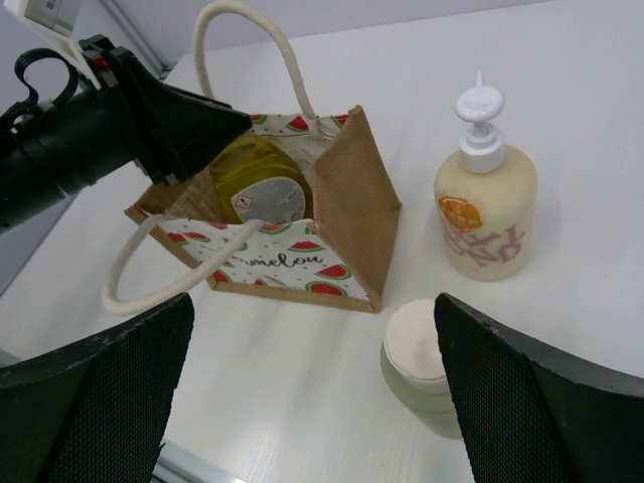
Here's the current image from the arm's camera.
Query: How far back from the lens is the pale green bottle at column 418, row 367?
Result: 21.2 centimeters
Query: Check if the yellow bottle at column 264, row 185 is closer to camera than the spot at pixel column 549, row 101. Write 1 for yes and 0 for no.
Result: 1
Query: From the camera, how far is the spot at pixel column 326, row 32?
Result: 73.5 centimeters
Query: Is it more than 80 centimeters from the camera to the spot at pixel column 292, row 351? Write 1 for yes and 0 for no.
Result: 0
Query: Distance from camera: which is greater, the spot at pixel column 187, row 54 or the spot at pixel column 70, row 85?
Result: The spot at pixel column 187, row 54
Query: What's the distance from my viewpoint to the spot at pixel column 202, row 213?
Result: 44.8 centimeters
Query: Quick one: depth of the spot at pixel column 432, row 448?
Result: 32.1 centimeters
